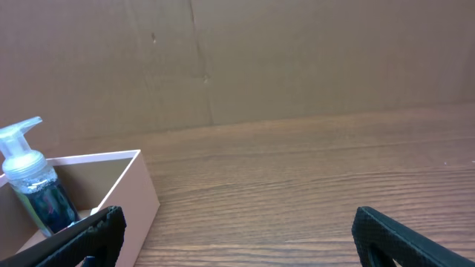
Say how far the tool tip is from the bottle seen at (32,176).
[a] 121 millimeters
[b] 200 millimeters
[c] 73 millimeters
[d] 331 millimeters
d
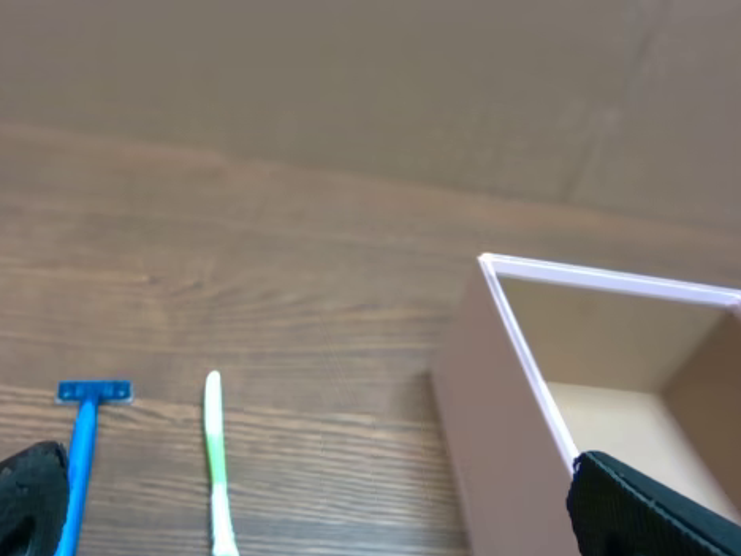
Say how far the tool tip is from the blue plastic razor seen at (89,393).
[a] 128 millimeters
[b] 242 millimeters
b
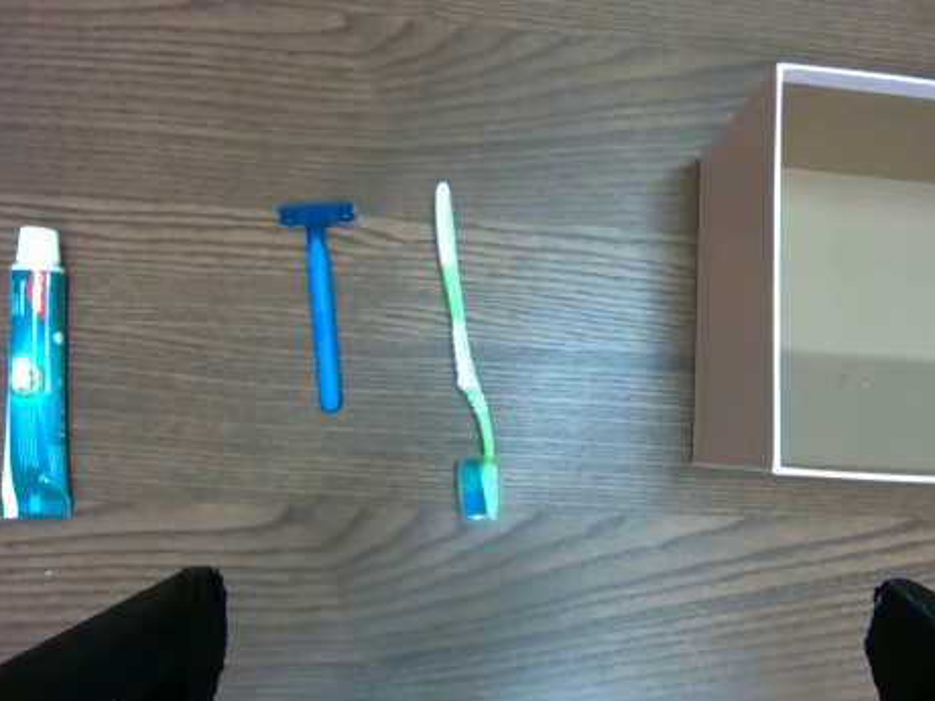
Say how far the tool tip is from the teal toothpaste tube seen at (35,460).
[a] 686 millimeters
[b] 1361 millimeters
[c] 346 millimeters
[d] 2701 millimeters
c
